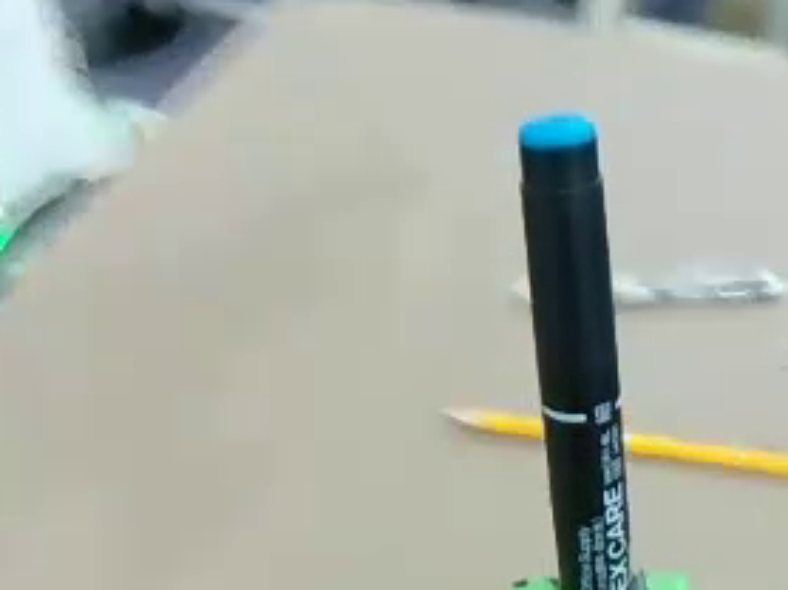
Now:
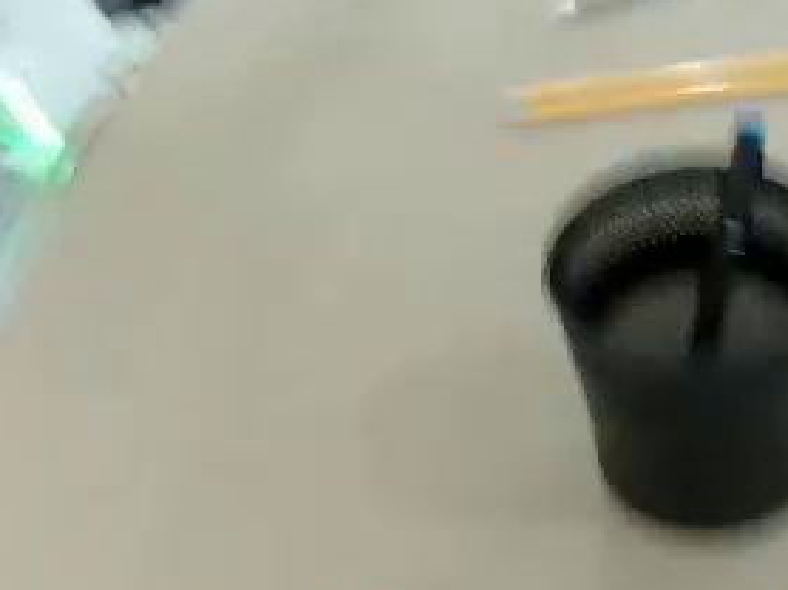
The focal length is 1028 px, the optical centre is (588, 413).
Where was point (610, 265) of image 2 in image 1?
out of view
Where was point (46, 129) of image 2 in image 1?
out of view
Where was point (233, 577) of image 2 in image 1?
out of view
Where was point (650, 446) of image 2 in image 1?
out of view
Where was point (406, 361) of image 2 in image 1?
out of view
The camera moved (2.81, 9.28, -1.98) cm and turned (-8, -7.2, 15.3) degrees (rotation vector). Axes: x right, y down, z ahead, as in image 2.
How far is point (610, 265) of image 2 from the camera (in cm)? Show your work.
Match in image 1: out of view, so can't triangulate
Depth ~ 31.2 cm
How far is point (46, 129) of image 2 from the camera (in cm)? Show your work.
Match in image 1: out of view, so can't triangulate
Depth ~ 77.0 cm
